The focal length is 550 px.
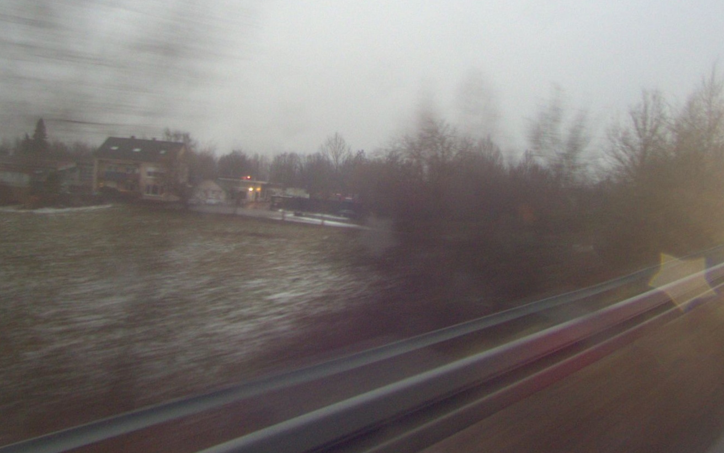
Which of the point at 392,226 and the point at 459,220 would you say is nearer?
the point at 459,220

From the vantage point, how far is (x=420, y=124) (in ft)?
57.4

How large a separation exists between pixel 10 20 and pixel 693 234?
22767 mm

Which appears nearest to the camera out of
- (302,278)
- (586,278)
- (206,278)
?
(586,278)

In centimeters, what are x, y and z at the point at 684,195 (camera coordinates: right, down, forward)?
(1233, -118, 2235)

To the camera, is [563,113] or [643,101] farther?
[643,101]

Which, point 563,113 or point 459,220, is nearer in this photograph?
point 459,220

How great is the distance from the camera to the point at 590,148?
19.3 meters

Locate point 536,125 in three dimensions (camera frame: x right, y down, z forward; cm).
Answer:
(622, -350, 2015)

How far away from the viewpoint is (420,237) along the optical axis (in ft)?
33.5

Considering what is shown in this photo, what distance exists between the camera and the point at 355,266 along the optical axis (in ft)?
32.8

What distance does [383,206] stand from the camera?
10.9m

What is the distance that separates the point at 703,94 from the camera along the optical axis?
28.8 m

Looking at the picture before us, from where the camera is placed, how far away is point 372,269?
9.81 meters

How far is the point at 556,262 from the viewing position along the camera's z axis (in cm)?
1051

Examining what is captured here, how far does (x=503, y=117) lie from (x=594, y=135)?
16.8ft

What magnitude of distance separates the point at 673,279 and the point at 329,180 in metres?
62.8

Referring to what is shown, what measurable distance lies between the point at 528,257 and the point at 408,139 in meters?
6.77

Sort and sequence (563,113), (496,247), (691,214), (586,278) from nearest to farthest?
(496,247)
(586,278)
(563,113)
(691,214)

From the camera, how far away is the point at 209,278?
28.8 meters

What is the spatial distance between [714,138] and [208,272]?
27.0 m

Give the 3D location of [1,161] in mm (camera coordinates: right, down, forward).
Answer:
(-3395, -578, 4834)

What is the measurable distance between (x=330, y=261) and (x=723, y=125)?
2153 centimetres
